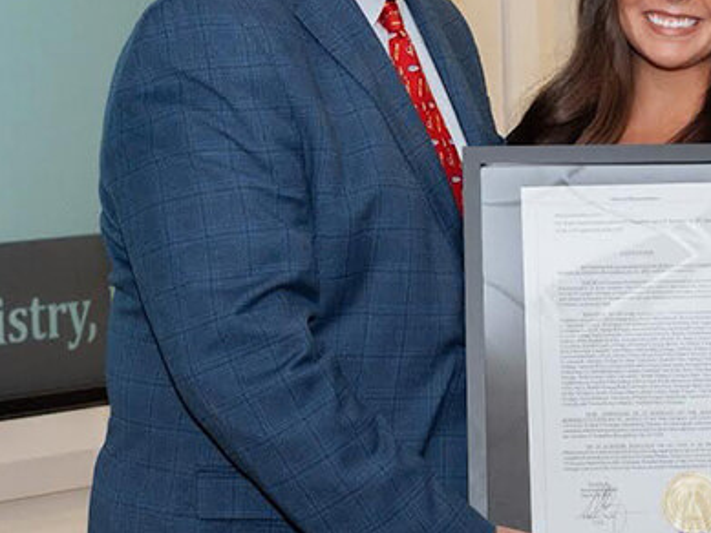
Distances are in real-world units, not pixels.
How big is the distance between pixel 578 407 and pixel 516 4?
1334mm

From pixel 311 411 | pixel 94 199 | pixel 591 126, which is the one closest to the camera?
pixel 311 411

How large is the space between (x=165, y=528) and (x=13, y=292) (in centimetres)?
96

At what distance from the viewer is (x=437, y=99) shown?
6.71 feet

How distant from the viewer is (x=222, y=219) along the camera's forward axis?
5.66ft

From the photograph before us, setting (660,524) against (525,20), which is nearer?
(660,524)

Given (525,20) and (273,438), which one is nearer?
(273,438)

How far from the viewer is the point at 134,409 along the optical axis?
1.89 meters

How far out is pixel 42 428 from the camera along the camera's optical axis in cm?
273

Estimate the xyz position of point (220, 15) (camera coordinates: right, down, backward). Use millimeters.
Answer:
(-133, -247, -1773)

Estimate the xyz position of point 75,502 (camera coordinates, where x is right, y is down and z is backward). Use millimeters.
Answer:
(-416, 353, -2742)

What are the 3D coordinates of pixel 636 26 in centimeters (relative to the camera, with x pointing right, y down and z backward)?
(33, -29, -212)

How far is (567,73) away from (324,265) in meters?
0.57

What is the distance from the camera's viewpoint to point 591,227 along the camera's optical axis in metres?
1.90

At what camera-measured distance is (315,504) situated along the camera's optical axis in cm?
175

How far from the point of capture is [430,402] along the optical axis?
1.86 meters

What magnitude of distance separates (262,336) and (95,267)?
1.13 metres

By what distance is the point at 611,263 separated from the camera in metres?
1.90

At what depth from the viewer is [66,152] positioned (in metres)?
2.77

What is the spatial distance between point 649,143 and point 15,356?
3.58 ft

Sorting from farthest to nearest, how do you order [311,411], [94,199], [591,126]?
1. [94,199]
2. [591,126]
3. [311,411]

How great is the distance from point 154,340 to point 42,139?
3.14ft
